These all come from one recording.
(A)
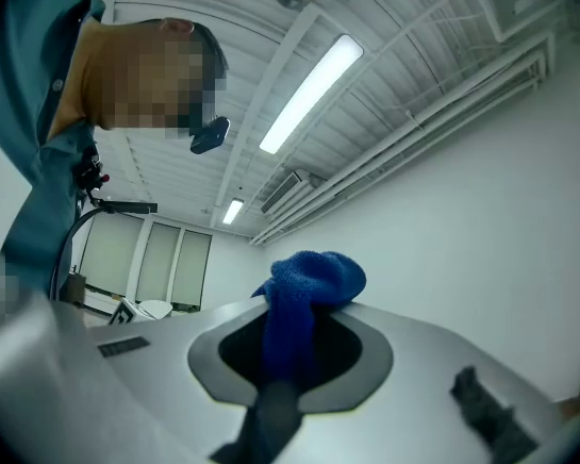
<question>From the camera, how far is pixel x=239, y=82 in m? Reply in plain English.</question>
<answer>It's roughly 1.1m from the lens.</answer>
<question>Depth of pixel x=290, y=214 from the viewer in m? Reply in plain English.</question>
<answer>I'd say 2.7m.</answer>
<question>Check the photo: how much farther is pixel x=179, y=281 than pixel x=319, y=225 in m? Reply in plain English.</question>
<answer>That's about 0.7m.</answer>
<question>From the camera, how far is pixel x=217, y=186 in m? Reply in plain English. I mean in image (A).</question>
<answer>I'd say 2.6m.</answer>
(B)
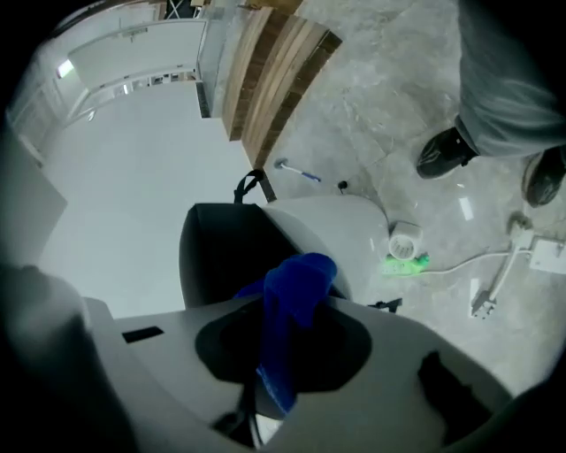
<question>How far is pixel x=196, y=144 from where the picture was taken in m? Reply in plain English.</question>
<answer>Approximately 0.9m.</answer>
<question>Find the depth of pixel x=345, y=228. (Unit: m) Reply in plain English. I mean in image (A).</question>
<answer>That's 2.2m.</answer>
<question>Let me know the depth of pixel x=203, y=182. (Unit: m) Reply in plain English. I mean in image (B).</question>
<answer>It's 0.9m away.</answer>
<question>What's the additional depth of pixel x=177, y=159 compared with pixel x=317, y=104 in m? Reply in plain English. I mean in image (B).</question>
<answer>By about 0.3m.</answer>
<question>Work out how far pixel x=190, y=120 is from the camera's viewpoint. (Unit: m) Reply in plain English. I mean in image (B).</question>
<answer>The camera is 0.9m from pixel x=190, y=120.</answer>
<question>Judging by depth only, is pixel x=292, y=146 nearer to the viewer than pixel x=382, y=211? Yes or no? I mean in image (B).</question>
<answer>no</answer>
